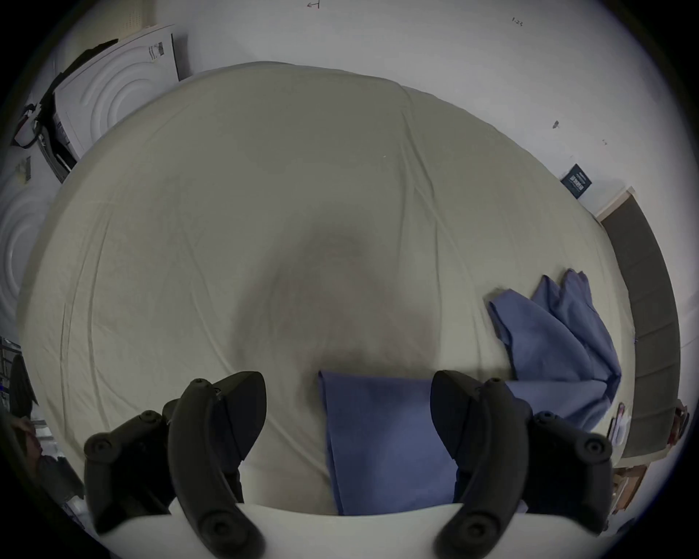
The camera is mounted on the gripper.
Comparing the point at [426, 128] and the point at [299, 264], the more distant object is the point at [426, 128].
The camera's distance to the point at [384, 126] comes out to 25.0 centimetres.
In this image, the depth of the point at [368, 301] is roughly 14.1 centimetres.
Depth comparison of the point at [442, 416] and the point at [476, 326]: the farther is the point at [476, 326].
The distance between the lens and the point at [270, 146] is 19.0 centimetres.
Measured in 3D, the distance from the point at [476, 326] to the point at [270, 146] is 27.4 centimetres.
